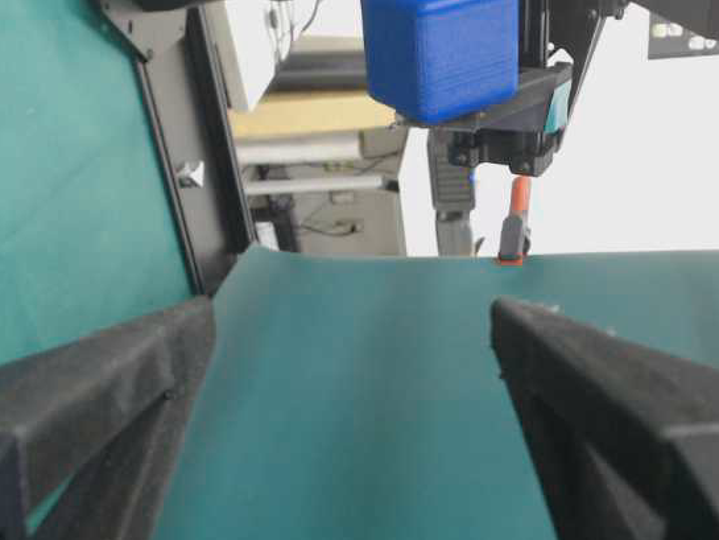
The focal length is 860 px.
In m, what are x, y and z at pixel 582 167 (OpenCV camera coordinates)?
(0.622, -0.287, 2.400)

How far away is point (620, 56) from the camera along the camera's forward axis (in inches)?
88.64

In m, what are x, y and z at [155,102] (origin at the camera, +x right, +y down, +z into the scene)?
(-0.167, -0.137, 0.706)

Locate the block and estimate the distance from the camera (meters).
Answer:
(442, 44), 0.268 meters

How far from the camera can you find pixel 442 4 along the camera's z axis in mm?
264

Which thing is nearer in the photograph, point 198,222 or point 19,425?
point 19,425

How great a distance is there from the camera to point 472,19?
27.0 centimetres

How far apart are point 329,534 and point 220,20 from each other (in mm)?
591

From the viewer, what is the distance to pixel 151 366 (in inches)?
4.76

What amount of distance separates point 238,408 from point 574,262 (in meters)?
0.340

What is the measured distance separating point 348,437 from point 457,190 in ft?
4.723

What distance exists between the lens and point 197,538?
1.911 feet

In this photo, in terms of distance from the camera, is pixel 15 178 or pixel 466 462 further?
pixel 466 462

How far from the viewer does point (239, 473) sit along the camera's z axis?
62.9 centimetres

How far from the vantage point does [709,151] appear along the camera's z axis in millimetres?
2348

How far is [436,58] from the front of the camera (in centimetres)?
26.9

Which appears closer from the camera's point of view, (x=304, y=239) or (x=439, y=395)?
(x=439, y=395)

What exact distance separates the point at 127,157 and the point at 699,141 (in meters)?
2.021
